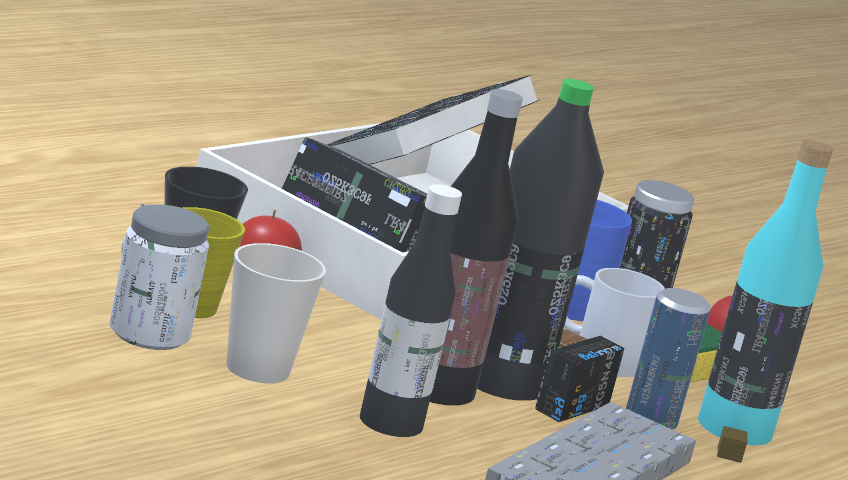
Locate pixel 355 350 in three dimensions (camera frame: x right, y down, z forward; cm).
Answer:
(-6.7, 10.8, 228.0)

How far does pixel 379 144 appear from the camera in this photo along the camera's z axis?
98.61 inches

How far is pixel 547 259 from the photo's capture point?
219.9cm

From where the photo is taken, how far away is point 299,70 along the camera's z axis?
311.2 centimetres

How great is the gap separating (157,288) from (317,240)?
29.6 centimetres

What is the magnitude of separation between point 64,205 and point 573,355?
23.67 inches

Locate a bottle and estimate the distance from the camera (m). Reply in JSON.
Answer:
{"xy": [414, 324], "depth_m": 2.078}

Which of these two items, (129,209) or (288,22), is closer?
(129,209)

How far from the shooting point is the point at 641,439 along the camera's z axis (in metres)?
2.168

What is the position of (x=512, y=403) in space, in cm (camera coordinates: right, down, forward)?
(8.5, 15.8, 224.3)

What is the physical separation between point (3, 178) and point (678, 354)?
773mm

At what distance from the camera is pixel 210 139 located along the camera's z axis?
2772 millimetres

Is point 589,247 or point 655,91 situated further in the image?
point 655,91

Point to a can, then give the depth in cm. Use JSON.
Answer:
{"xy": [668, 356], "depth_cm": 222.0}

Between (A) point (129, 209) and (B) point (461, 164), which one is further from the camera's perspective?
(B) point (461, 164)

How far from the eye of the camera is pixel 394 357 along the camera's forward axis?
2.092 metres

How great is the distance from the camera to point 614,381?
7.462 feet

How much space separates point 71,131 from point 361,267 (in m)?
0.493

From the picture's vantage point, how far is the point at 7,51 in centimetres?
291.7
